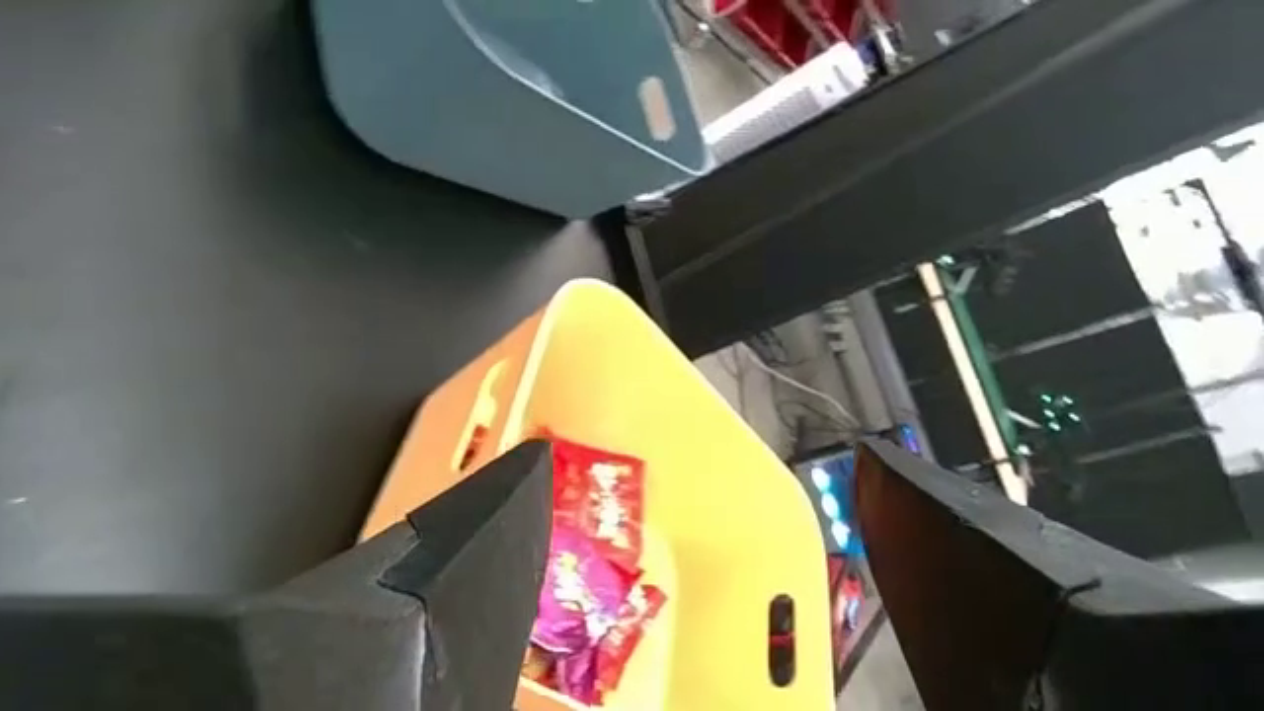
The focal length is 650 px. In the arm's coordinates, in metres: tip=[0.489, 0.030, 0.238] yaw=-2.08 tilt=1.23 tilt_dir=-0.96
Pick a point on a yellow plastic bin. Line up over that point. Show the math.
Yellow plastic bin: at (585, 374)
Spot straight below the gripper: (156, 662)
Error right in the picture ≈ 0.135 m
Error up in the picture ≈ 0.172 m
Picture right, in the arm's axes = (cos(yaw), sin(yaw)) = (cos(-2.08), sin(-2.08)) = (-0.487, -0.873)
Picture up, in the arm's axes = (-sin(yaw), cos(yaw)) = (0.873, -0.487)
Move = error right * picture right + error up * picture up = 0.135 * (-0.487, -0.873) + 0.172 * (0.873, -0.487) = (0.084, -0.202) m
Goal = tip + move = (0.489, 0.030) + (0.084, -0.202) = (0.573, -0.172) m
Distance to move = sqrt(0.084^2 + (-0.202)^2) = 0.219 m
Lined up before the move (within 0.02 m)? 0.219 >= 0.02, so no
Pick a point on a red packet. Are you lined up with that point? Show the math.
Red packet: at (638, 611)
Spot straight below the gripper: (156, 662)
Error right in the picture ≈ 0.252 m
Error up in the picture ≈ 0.071 m
Picture right, in the arm's axes = (cos(yaw), sin(yaw)) = (cos(-2.08), sin(-2.08)) = (-0.487, -0.873)
Picture up, in the arm's axes = (-sin(yaw), cos(yaw)) = (0.873, -0.487)
Move = error right * picture right + error up * picture up = 0.252 * (-0.487, -0.873) + 0.071 * (0.873, -0.487) = (-0.061, -0.255) m
Goal = tip + move = (0.489, 0.030) + (-0.061, -0.255) = (0.428, -0.225) m
Distance to move = sqrt((-0.061)^2 + (-0.255)^2) = 0.262 m
Lined up (within 0.02 m)? 0.262 >= 0.02, so no
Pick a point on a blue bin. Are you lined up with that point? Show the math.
Blue bin: at (516, 95)
Spot straight below the gripper: (156, 662)
Error right in the picture ≈ 0.022 m
Error up in the picture ≈ 0.275 m
Picture right, in the arm's axes = (cos(yaw), sin(yaw)) = (cos(-2.08), sin(-2.08)) = (-0.487, -0.873)
Picture up, in the arm's axes = (-sin(yaw), cos(yaw)) = (0.873, -0.487)
Move = error right * picture right + error up * picture up = 0.022 * (-0.487, -0.873) + 0.275 * (0.873, -0.487) = (0.229, -0.153) m
Goal = tip + move = (0.489, 0.030) + (0.229, -0.153) = (0.718, -0.123) m
Distance to move = sqrt(0.229^2 + (-0.153)^2) = 0.275 m
Lined up (within 0.02 m)? 0.275 >= 0.02, so no
